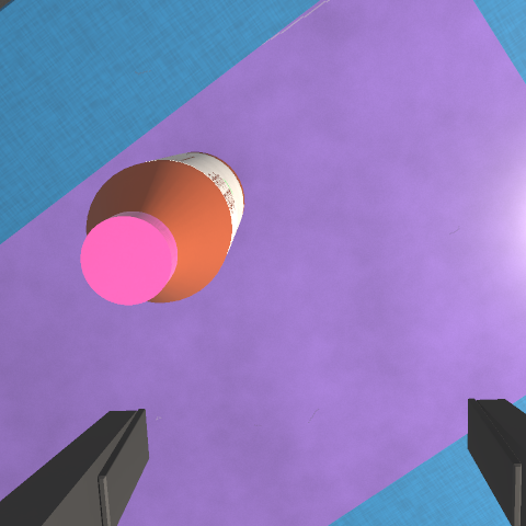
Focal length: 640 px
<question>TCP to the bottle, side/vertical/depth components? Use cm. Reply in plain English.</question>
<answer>5.2 cm left, 3.2 cm up and 7.1 cm forward.</answer>
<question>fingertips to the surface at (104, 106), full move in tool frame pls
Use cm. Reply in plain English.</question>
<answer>11.8 cm left, 8.8 cm up and 26.0 cm forward from the fingertips.</answer>
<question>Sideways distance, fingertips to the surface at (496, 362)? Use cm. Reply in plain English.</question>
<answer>Best guess: 12.9 cm right.</answer>
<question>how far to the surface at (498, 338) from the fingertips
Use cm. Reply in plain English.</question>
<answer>30.4 cm from the fingertips.</answer>
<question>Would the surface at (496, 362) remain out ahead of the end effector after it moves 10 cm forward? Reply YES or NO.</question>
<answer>YES</answer>
